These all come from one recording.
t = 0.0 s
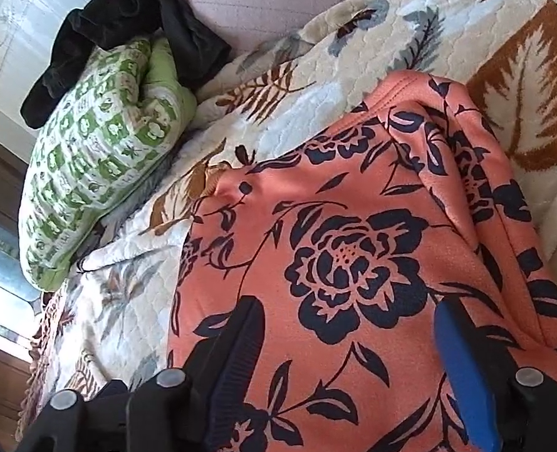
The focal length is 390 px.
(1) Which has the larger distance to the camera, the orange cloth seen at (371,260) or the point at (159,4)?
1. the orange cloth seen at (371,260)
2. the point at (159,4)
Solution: 2. the point at (159,4)
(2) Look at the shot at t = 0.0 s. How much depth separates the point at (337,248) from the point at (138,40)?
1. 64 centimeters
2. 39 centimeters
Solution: 2. 39 centimeters
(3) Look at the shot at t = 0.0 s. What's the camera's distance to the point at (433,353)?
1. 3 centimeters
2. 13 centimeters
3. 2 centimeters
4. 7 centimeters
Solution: 2. 13 centimeters
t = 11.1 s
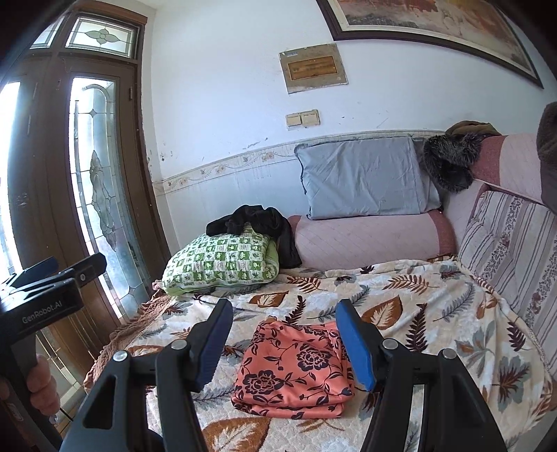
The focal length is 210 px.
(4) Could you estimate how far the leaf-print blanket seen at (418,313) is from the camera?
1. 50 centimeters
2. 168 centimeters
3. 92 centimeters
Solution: 1. 50 centimeters
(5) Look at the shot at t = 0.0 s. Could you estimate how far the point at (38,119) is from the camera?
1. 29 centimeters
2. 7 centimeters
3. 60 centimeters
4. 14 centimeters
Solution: 3. 60 centimeters
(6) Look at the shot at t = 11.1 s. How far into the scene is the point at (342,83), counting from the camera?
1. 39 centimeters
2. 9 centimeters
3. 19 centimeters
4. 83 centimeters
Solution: 4. 83 centimeters
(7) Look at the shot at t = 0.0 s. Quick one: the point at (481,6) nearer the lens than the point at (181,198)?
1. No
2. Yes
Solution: 2. Yes
